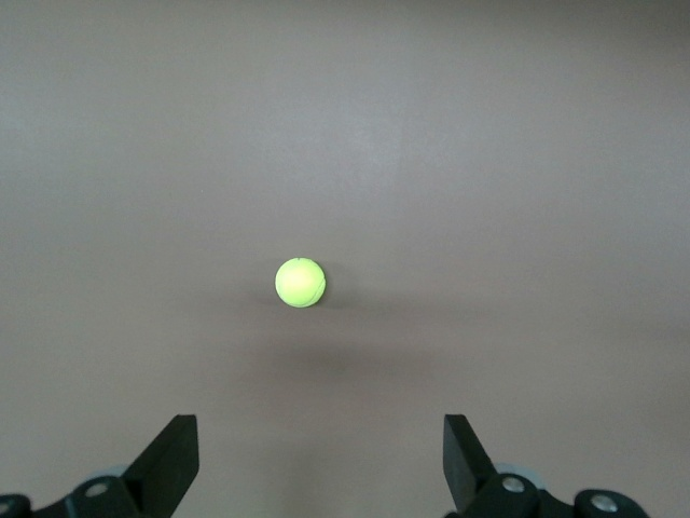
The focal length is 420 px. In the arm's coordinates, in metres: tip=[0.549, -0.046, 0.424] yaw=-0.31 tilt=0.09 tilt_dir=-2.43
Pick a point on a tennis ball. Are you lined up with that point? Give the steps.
Tennis ball: pixel (300, 280)
Spot straight below the gripper: (354, 259)
Offset right in the image ≈ -0.068 m
Offset up in the image ≈ -0.018 m
Image right, in the arm's axes = (cos(yaw), sin(yaw)) = (cos(-0.31), sin(-0.31)) = (0.952, -0.305)
Image up, in the arm's axes = (-sin(yaw), cos(yaw)) = (0.305, 0.952)
Move = offset right × image right + offset up × image up = -0.068 × (0.952, -0.305) + (-0.018) × (0.305, 0.952) = (-0.070, 0.004) m
Goal = tip + move = (0.549, -0.046) + (-0.070, 0.004) = (0.479, -0.042) m
Length of the move = √((-0.070)² + 0.004²) = 0.070 m
Lined up (within 0.02 m)? 0.070 ≥ 0.02, so no
